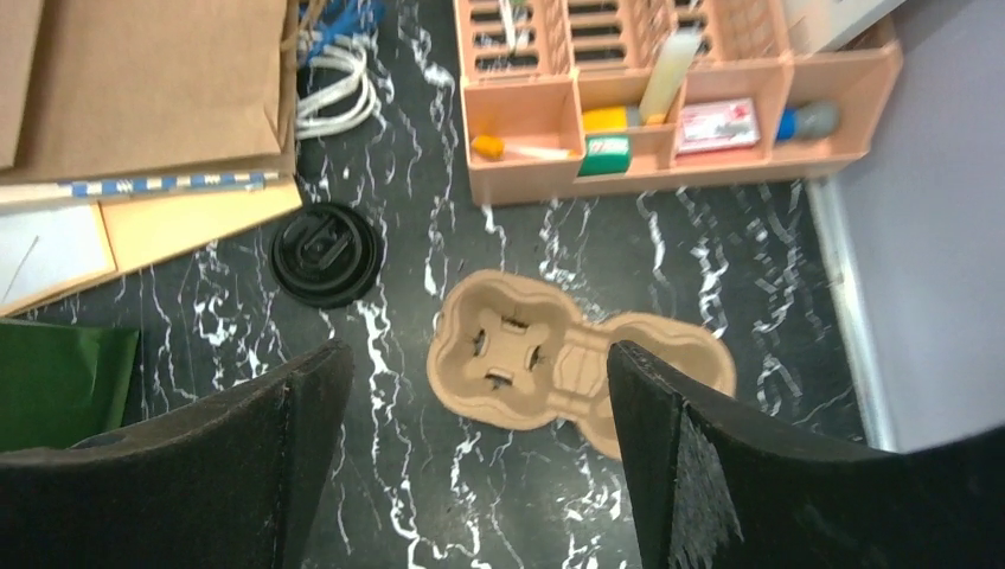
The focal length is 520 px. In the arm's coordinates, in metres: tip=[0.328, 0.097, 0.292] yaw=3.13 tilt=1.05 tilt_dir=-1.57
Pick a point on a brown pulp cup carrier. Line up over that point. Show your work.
Brown pulp cup carrier: pixel (518, 350)
Going straight down, the gripper lands at: (498, 369)
Gap right in the picture ≈ 0.016 m
Gap up in the picture ≈ 0.015 m
Picture right, in the arm's axes = (cos(yaw), sin(yaw)) = (cos(3.13), sin(3.13)) = (-1.000, 0.012)
Picture up, in the arm's axes = (-sin(yaw), cos(yaw)) = (-0.012, -1.000)
Move = gap right × picture right + gap up × picture up = 0.016 × (-1.000, 0.012) + 0.015 × (-0.012, -1.000) = (-0.016, -0.015) m
New position = tip + move = (0.328, 0.097) + (-0.016, -0.015) = (0.312, 0.082) m
Length of the move = √((-0.016)² + (-0.015)²) = 0.022 m
Lined up before moving (within 0.02 m)? 0.022 ≥ 0.02, so no
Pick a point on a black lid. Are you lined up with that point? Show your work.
Black lid: pixel (326, 255)
Going straight down, the gripper lands at: (498, 369)
Gap right in the picture ≈ -0.136 m
Gap up in the picture ≈ 0.090 m
Picture right, in the arm's axes = (cos(yaw), sin(yaw)) = (cos(3.13), sin(3.13)) = (-1.000, 0.012)
Picture up, in the arm's axes = (-sin(yaw), cos(yaw)) = (-0.012, -1.000)
Move = gap right × picture right + gap up × picture up = -0.136 × (-1.000, 0.012) + 0.090 × (-0.012, -1.000) = (0.135, -0.092) m
New position = tip + move = (0.328, 0.097) + (0.135, -0.092) = (0.463, 0.005) m
Length of the move = √(0.135² + (-0.092)²) = 0.163 m
Lined up (within 0.02 m)? 0.163 ≥ 0.02, so no
